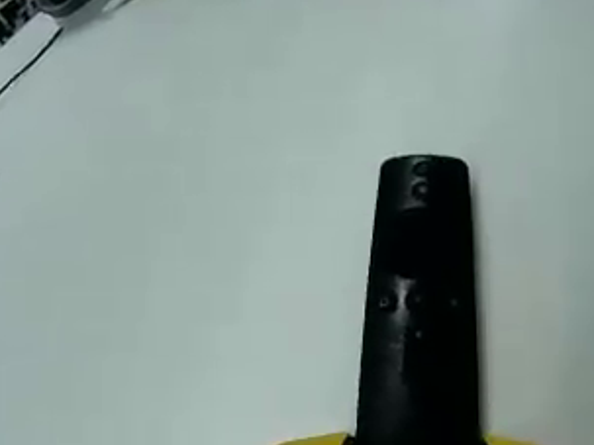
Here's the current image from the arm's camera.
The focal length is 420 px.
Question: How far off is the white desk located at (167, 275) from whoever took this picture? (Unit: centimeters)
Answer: 18.4 centimeters.

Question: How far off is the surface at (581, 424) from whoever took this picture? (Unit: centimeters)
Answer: 10.1 centimeters.

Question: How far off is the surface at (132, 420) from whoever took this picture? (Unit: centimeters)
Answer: 14.9 centimeters.

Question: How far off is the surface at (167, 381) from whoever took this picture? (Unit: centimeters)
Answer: 15.4 centimeters.

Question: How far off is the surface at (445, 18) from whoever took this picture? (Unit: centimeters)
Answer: 25.2 centimeters.

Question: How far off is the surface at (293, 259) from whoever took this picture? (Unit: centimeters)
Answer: 17.0 centimeters.

